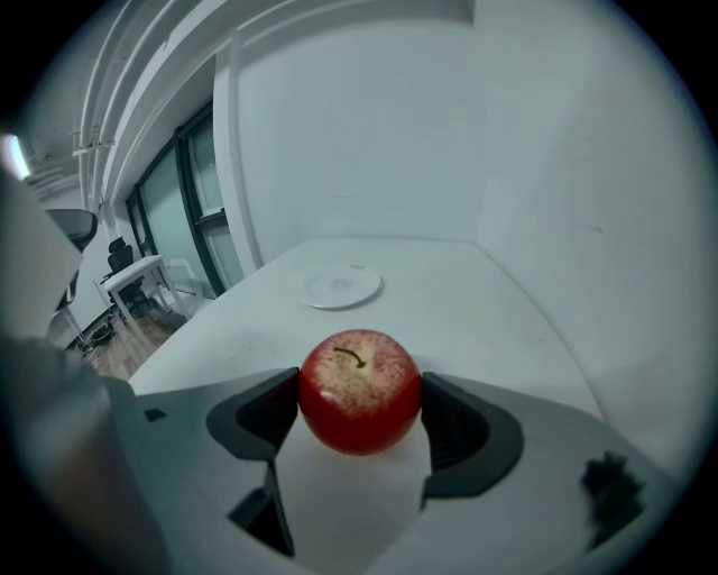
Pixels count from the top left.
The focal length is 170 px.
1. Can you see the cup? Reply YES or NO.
NO
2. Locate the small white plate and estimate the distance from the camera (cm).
(x=343, y=289), 30cm
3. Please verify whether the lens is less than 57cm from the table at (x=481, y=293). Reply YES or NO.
YES
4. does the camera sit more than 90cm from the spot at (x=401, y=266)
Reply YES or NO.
NO
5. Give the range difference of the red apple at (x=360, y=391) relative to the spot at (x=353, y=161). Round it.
-41cm
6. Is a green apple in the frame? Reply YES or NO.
NO
